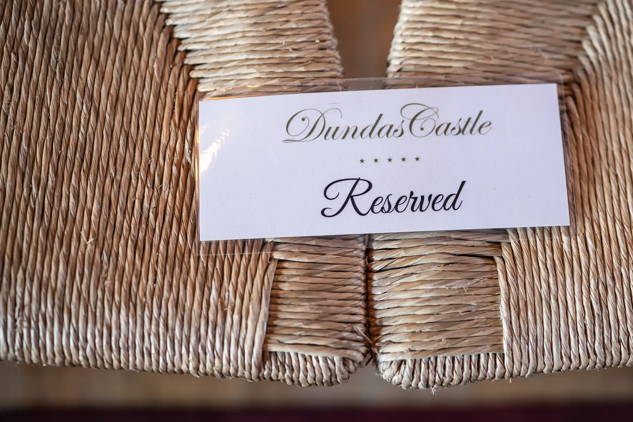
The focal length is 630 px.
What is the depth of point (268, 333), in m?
0.325
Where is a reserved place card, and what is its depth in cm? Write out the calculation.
Location: (382, 162)
Endpoints: (198, 168), (561, 153)
Span in pixels = sqrt((561 - 198)^2 + (168 - 153)^2) = 363 px
Real span: about 19.8 cm
Distance from the camera = focal length * real span / span in pixels = 630 * 19.8 / 363 = 34.4 cm
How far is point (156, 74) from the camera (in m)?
0.347
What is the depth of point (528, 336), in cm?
32.8
